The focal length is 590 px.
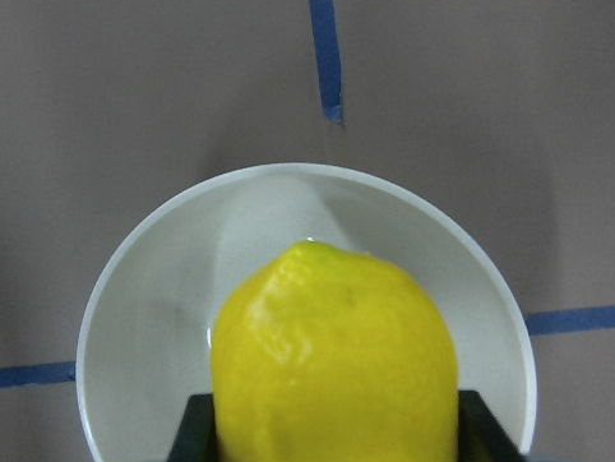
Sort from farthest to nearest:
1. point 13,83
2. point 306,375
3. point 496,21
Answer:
point 13,83 > point 496,21 > point 306,375

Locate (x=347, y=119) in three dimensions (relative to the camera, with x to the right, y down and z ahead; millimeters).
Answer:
(17, -47, 249)

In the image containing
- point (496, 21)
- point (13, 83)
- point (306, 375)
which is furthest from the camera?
point (13, 83)

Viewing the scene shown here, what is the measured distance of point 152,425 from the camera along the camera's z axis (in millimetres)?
230

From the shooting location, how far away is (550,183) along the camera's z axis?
247 mm

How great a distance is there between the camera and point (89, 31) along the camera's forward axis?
25.3 centimetres

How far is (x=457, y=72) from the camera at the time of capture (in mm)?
242

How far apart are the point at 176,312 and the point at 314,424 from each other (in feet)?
0.409

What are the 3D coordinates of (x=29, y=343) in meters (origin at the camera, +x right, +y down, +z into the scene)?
(-0.132, 0.054, 0.280)

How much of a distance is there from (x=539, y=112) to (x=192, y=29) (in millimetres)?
148

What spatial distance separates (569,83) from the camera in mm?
240

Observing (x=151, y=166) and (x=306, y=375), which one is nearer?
(x=306, y=375)

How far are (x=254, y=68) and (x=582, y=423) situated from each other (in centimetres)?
20.7

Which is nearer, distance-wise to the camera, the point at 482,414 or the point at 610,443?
the point at 482,414

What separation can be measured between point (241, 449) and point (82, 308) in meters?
0.165

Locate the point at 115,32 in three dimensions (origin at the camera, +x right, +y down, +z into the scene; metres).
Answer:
(-0.083, -0.086, 0.252)

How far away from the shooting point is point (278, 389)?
13.3 cm

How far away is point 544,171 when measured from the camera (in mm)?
246

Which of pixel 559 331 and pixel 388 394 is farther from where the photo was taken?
pixel 559 331

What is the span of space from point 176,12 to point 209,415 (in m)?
0.176

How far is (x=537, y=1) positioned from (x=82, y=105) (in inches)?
7.72

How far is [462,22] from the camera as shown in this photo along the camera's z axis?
0.239 metres

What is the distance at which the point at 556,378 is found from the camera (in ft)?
0.853
